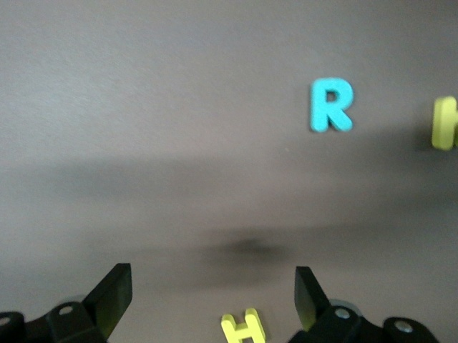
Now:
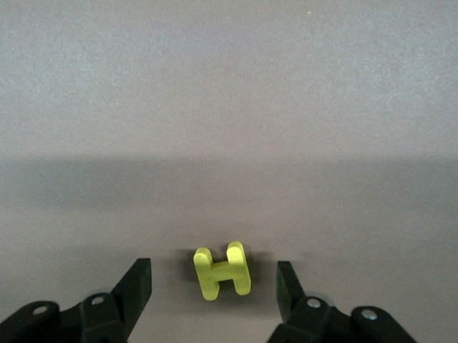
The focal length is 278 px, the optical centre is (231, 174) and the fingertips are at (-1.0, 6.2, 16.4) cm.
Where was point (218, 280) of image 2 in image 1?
[240, 338]
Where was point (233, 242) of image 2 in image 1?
[249, 309]
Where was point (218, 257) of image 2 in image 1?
[239, 320]
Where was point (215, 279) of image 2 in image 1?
[238, 337]
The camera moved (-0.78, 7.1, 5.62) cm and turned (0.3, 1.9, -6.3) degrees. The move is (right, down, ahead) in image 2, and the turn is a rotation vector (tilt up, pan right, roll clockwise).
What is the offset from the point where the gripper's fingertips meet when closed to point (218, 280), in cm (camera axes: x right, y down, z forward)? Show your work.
In image 1: (240, 338)
Lens distortion: small
Corrected for the turn = (240, 338) rotated by (-0.3, -1.9, 6.3) degrees = (213, 340)
Parallax in y = 340 − 280 = 60 px
Pixels from centre = 340 − 174 = 166 px
Depth = (focal length × move down − pixels from centre × move ahead) ÷ parallax = (278 × 7.1 − 166 × 5.62) ÷ 60 = (1973.8 − 932.92) ÷ 60 = 1040.88 ÷ 60 = 17.3 cm
Right of the camera = (x − centre x) × depth ÷ focal length = (218 − 231) × 17.3 ÷ 278 = -0.8 cm
Down from the camera = (y − centre y) × depth ÷ focal length = (280 − 174) × 17.3 ÷ 278 = 6.6 cm
From the fingertips = (right, down, depth) − fingertips = (-0.8, 6.6, 17.3) − (-1.0, 6.2, 16.4) = (0.2, 0.4, 0.9) cm
Between the fingers? maybe
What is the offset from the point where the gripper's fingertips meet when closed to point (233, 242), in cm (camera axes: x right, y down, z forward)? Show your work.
In image 1: (249, 309)
Lens distortion: small
Corrected for the turn = (249, 309) rotated by (-0.3, -1.9, 6.3) degrees = (225, 311)
Parallax in y = 311 − 242 = 69 px
Pixels from centre = 311 − 174 = 137 px
Depth = (focal length × move down − pixels from centre × move ahead) ÷ parallax = (278 × 7.1 − 137 × 5.62) ÷ 69 = (1973.8 − 769.94) ÷ 69 = 1203.86 ÷ 69 = 17.4 cm
Right of the camera = (x − centre x) × depth ÷ focal length = (233 − 231) × 17.4 ÷ 278 = 0.1 cm
Down from the camera = (y − centre y) × depth ÷ focal length = (242 − 174) × 17.4 ÷ 278 = 4.3 cm
From the fingertips = (right, down, depth) − fingertips = (0.1, 4.3, 17.4) − (-1.0, 6.2, 16.4) = (1.1, -1.9, 1.0) cm
Between the fingers? no
